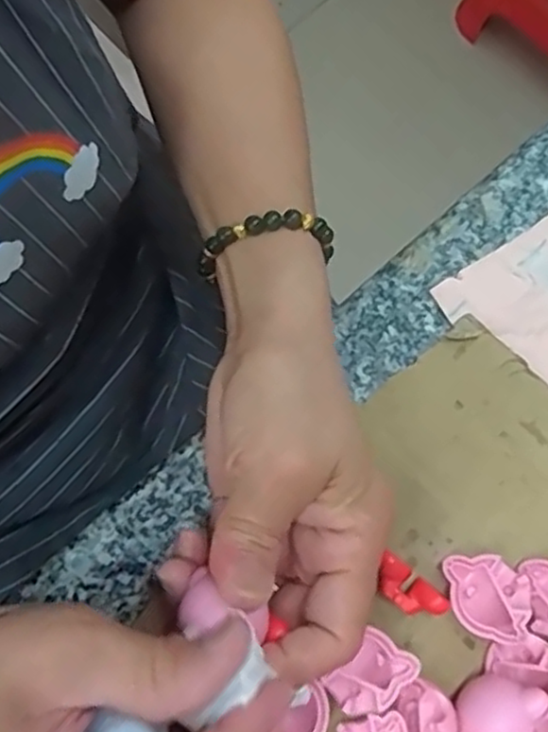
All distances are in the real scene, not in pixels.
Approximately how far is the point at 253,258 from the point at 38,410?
0.15 meters

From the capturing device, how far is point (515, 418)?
284 millimetres

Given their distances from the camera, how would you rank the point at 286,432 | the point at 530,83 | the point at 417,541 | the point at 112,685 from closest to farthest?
the point at 112,685 → the point at 286,432 → the point at 417,541 → the point at 530,83

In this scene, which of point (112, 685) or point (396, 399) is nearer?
point (112, 685)

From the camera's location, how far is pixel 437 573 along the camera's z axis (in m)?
0.27

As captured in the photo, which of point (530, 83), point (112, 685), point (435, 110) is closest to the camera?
point (112, 685)

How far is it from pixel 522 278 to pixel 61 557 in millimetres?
228

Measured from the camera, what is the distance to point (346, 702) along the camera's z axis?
24.8 centimetres

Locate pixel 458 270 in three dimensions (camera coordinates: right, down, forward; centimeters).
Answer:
(8.3, -4.3, 30.7)

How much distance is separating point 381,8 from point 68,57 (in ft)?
4.24

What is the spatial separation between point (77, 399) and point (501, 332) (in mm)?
221

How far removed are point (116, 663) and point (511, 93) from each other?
127.5 centimetres

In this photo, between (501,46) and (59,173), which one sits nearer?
(59,173)

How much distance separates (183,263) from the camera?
0.39 meters

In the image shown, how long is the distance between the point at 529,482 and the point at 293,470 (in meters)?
0.12

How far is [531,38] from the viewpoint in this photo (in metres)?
1.16

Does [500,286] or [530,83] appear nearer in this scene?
[500,286]

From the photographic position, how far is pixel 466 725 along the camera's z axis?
0.795ft

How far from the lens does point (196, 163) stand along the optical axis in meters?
0.29

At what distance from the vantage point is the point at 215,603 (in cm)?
21.7

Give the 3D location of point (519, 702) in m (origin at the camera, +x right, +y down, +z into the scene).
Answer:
(0.085, 0.117, 0.240)

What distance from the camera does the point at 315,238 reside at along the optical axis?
0.28m

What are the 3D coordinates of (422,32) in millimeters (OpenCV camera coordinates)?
(291, -651, 1313)
